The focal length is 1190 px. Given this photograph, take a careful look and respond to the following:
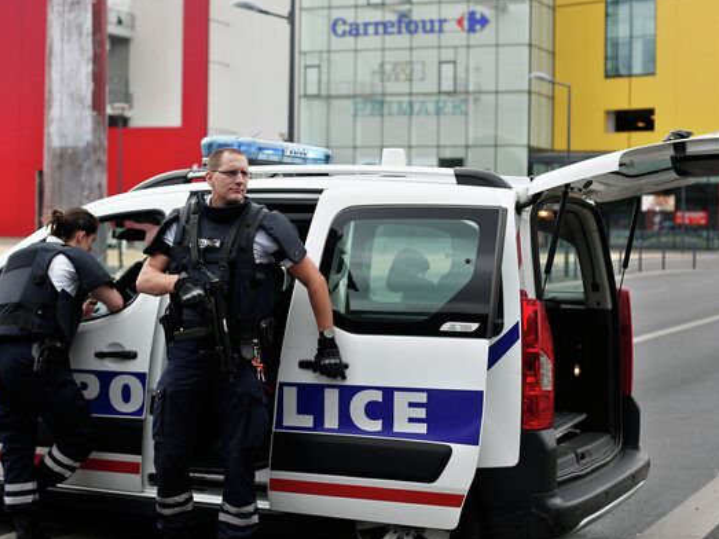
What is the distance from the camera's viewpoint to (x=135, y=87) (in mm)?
65711

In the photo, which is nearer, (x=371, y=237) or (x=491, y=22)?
(x=371, y=237)

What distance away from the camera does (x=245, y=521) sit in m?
5.09

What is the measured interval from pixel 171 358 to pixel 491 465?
144 cm

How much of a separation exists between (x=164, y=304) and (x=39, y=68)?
215 feet

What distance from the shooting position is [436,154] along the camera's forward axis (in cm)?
5905

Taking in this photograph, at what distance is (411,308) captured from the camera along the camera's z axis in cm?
511

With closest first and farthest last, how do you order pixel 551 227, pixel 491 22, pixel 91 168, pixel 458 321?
pixel 458 321, pixel 551 227, pixel 91 168, pixel 491 22

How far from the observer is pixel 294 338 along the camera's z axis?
525 cm

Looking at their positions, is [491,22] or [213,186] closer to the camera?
[213,186]

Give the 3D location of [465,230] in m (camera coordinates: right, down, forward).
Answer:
(0.46, -0.17, 5.14)

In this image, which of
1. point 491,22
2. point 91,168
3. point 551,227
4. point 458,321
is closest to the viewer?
point 458,321

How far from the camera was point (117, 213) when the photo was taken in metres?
6.06

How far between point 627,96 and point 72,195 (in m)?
53.6

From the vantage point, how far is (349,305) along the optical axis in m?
5.24

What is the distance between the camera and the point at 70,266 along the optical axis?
18.5ft

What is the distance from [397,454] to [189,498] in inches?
38.1

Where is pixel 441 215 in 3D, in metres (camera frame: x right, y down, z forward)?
(0.36, -0.24, 5.18)

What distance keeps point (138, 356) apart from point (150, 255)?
59 cm

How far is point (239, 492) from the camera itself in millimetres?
5068

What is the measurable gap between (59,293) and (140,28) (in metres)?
62.1

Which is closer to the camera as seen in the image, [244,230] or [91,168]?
[244,230]

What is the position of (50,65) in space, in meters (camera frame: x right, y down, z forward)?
(-3.04, -2.01, 11.65)
